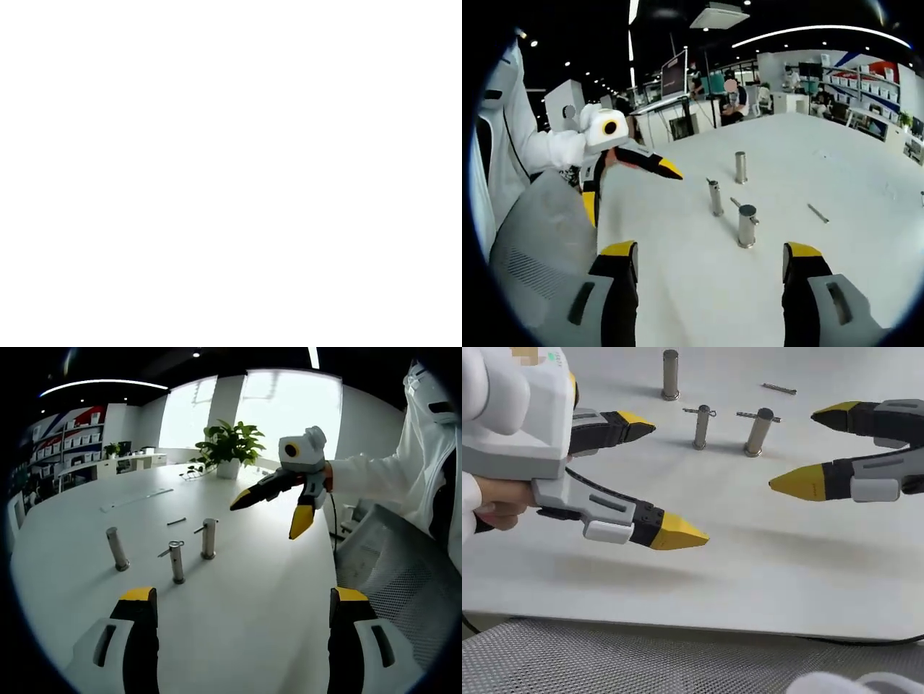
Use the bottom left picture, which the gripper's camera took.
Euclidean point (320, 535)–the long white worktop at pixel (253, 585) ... 29 centimeters.
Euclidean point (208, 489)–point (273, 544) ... 40 centimeters.
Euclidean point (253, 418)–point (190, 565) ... 274 centimeters.
